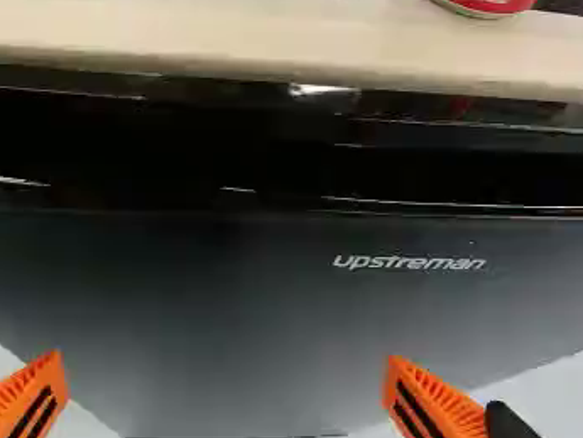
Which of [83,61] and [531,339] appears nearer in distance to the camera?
[83,61]

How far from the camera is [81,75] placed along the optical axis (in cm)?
13.9

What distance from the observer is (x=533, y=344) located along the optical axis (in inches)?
12.62

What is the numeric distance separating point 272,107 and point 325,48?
3.2 cm

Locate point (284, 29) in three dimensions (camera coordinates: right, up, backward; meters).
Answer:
(-0.004, 0.069, -0.164)

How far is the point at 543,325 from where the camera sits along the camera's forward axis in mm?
286

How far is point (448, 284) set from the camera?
0.22 metres

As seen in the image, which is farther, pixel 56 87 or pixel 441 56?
pixel 441 56

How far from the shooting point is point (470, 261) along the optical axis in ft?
0.66

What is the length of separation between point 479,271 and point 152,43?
177 mm

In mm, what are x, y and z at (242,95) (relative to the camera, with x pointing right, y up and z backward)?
(-18, 43, -149)

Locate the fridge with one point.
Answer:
[213, 303]

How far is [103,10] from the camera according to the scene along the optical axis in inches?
5.93

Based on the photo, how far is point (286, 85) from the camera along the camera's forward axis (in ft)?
0.50

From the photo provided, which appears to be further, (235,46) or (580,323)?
(580,323)

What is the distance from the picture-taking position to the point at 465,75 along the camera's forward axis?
170 mm

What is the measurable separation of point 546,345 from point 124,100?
1.120ft

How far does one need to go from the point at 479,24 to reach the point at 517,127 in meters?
0.05

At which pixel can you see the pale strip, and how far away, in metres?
[163,21], 0.153 metres
